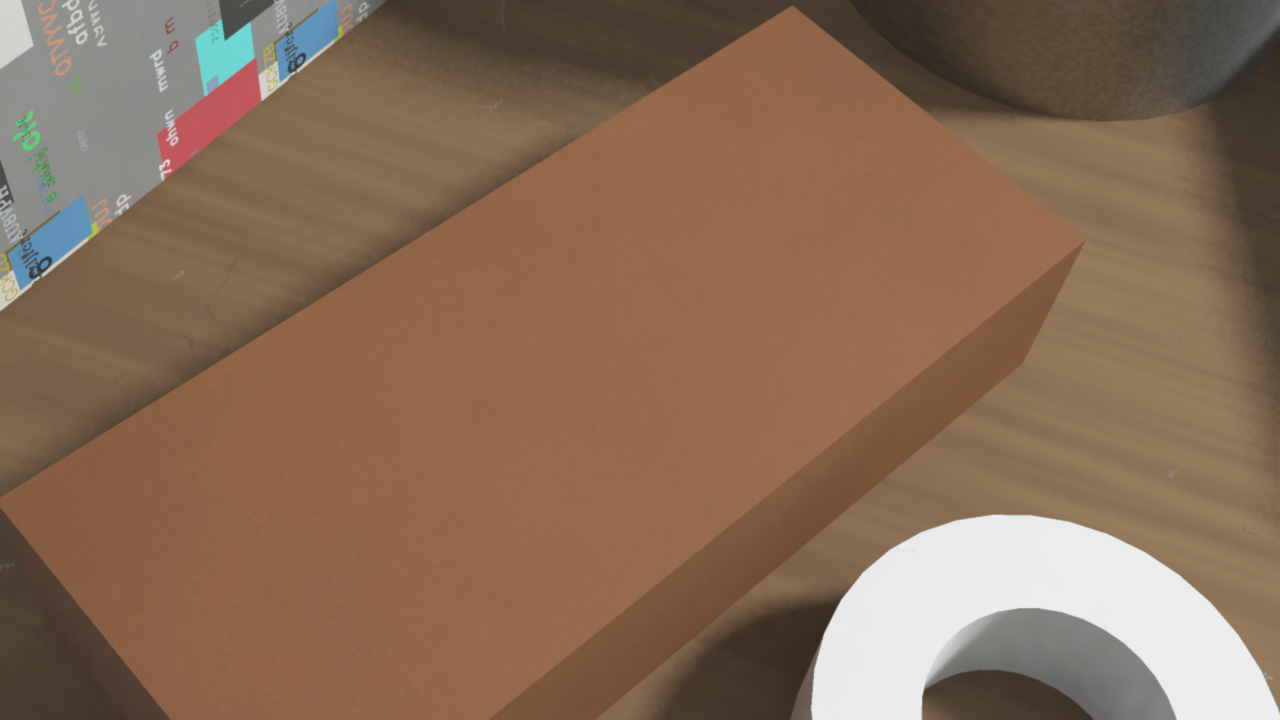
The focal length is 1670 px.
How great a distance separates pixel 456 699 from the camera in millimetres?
184

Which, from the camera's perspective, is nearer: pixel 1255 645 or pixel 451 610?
pixel 451 610

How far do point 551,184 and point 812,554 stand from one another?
2.47 inches

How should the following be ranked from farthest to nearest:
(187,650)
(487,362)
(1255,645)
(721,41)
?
(721,41) → (1255,645) → (487,362) → (187,650)

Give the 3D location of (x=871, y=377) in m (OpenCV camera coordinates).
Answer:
(0.030, 0.002, 0.214)

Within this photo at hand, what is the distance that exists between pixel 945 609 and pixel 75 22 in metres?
0.137

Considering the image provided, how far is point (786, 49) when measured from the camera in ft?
0.805

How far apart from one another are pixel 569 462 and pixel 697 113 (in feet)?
0.200

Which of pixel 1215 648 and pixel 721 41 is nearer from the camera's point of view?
pixel 1215 648

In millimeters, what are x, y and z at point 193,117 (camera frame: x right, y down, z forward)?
(-68, -37, 255)

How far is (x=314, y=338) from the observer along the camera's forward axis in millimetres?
208

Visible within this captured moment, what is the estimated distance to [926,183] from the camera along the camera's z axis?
233mm

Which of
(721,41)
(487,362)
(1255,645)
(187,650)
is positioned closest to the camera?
(187,650)

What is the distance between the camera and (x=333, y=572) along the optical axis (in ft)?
0.626

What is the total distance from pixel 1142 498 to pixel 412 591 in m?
0.113

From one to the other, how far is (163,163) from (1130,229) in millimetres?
155

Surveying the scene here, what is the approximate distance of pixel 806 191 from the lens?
0.230 metres

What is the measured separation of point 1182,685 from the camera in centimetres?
20.6

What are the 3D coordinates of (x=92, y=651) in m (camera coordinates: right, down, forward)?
(-0.065, 0.035, 0.199)

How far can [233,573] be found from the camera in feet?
0.622

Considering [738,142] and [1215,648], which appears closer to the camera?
[1215,648]

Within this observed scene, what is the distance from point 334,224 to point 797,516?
88mm

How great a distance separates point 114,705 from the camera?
211 millimetres
